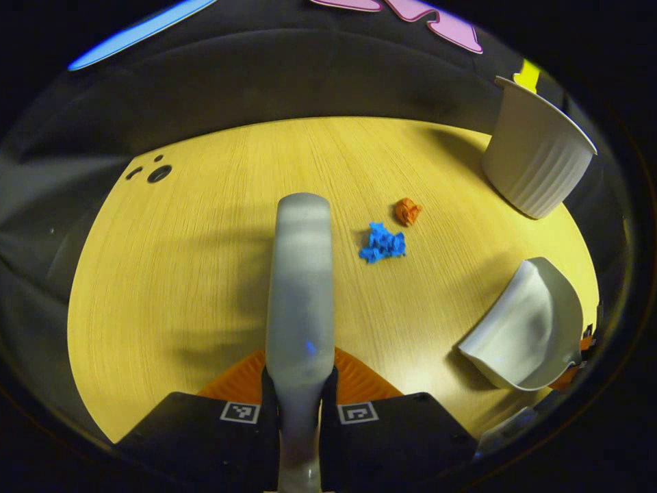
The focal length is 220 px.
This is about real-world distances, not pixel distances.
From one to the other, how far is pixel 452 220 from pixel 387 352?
0.670 feet

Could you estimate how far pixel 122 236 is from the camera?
0.719 ft

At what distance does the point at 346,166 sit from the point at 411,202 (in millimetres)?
113

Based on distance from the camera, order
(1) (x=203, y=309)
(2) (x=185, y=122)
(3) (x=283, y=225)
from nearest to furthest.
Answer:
(3) (x=283, y=225)
(1) (x=203, y=309)
(2) (x=185, y=122)

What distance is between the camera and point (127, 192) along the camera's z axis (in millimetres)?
269

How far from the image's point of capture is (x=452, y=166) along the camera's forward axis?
330 millimetres

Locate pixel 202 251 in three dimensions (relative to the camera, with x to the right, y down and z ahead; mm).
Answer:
(-141, 6, 217)

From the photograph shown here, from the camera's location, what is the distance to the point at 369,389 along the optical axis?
0.283 feet

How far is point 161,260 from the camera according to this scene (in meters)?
0.206

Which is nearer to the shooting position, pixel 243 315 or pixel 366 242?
pixel 243 315

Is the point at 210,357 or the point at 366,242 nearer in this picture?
the point at 210,357

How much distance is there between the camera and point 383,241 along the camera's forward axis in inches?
8.79

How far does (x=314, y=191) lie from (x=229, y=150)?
19.3 centimetres

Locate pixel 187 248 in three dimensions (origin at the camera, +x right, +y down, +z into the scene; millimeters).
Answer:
(-163, 1, 218)

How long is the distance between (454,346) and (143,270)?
14.54 inches

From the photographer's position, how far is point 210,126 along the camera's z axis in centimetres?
32.4

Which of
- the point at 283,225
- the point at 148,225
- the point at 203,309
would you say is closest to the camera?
the point at 283,225

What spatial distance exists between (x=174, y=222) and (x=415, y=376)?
0.347m

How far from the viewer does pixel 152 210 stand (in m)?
0.246

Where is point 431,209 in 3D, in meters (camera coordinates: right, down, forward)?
(0.139, -0.055, 0.267)

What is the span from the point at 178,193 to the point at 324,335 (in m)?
0.308

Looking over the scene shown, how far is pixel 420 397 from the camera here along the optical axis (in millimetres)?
68
